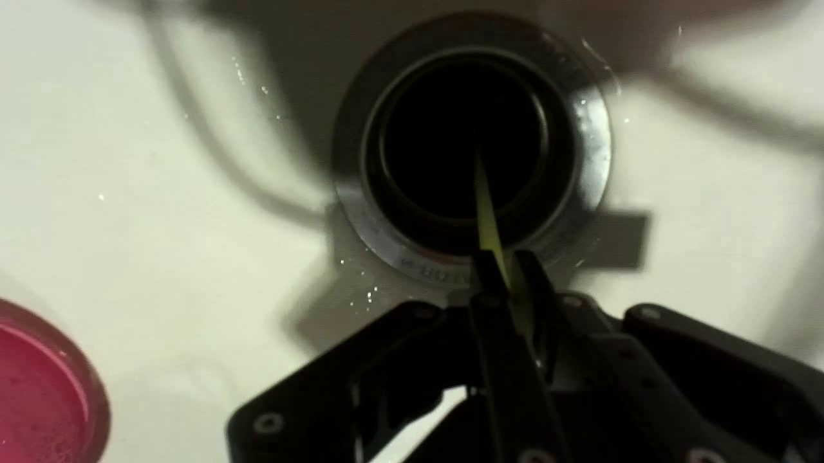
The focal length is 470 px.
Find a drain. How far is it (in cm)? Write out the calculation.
Pixel: (595, 147)
Edges: (334, 183), (606, 109)
Size in the image = sqrt((606 - 334)^2 + (183 - 109)^2) = 282 px
Physical size: about 11.3 cm
Depth = focal length * physical size / size in the image = 470 * 11.3 / 282 = 18.8 cm
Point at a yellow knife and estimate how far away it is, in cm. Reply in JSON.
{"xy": [488, 222], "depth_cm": 18.4}
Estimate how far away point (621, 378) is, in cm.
9.0
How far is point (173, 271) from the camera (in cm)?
20.6
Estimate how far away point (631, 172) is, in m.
0.19
